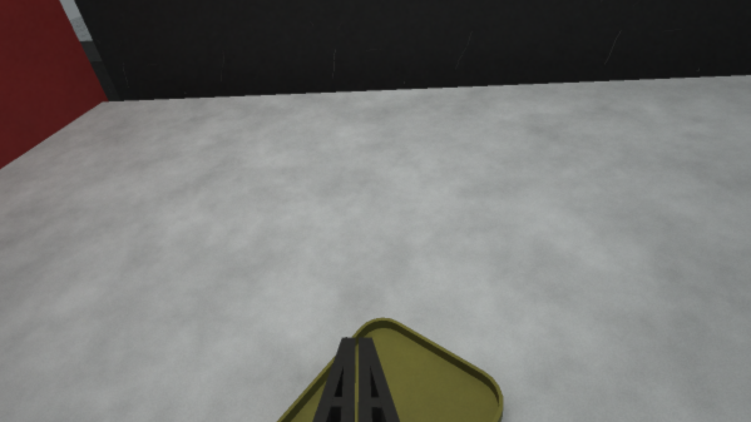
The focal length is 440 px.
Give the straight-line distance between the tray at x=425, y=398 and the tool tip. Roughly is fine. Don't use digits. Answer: twelve centimetres
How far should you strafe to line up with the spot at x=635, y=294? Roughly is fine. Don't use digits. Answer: right seventeen centimetres
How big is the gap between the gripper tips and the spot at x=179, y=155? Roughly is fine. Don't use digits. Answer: forty-three centimetres
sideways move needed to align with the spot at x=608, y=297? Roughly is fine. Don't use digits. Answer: right sixteen centimetres
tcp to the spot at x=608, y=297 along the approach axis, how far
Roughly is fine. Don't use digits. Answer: thirteen centimetres
